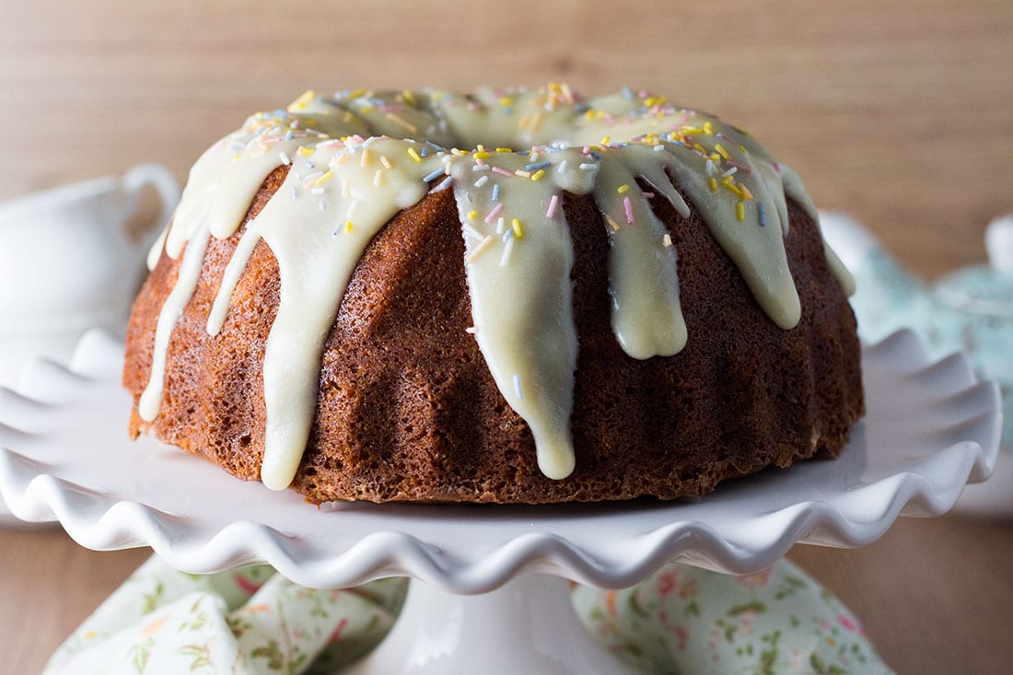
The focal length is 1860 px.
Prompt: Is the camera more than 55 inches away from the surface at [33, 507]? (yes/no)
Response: No

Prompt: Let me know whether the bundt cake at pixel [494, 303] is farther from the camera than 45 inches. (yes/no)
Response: No

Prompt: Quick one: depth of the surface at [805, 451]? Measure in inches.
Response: 25.6 inches

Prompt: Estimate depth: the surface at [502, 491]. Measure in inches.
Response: 23.9 inches

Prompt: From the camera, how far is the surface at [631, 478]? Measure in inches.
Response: 24.1 inches

